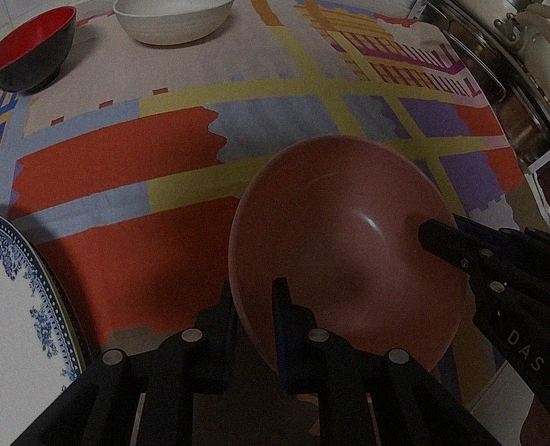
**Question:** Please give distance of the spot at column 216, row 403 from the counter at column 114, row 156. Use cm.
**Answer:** About 17.5 cm apart.

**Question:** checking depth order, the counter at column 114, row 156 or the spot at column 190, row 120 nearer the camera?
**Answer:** The counter at column 114, row 156 is closer to the camera.

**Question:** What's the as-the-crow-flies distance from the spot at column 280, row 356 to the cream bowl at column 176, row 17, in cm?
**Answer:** My estimate is 24.9 cm.

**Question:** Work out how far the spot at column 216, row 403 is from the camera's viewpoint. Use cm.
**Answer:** Roughly 11.8 cm.

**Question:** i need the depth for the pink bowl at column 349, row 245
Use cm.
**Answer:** About 15.4 cm.

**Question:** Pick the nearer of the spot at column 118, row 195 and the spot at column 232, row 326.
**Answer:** The nearer one is the spot at column 232, row 326.

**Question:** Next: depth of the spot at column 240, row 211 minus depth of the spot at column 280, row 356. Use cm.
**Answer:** 3.2 cm behind.

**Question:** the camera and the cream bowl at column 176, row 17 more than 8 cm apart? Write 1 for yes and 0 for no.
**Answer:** 1

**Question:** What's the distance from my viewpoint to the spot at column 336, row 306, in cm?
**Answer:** 14.5 cm.

